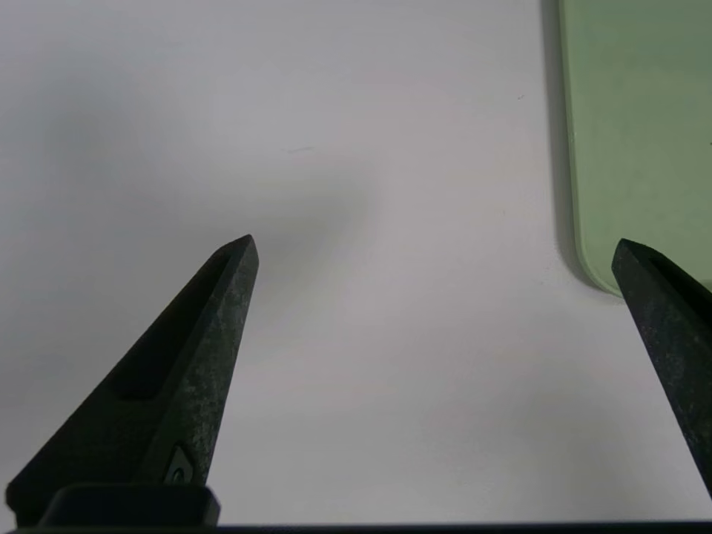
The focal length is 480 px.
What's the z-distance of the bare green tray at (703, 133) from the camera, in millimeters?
257 millimeters
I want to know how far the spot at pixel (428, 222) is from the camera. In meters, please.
0.263 meters
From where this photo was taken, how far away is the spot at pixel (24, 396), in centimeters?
26.6 centimeters
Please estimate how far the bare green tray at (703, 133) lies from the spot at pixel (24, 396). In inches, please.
15.8 inches
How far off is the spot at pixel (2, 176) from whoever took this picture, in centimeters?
27.1 centimeters
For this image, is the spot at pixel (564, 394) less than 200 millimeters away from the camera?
no
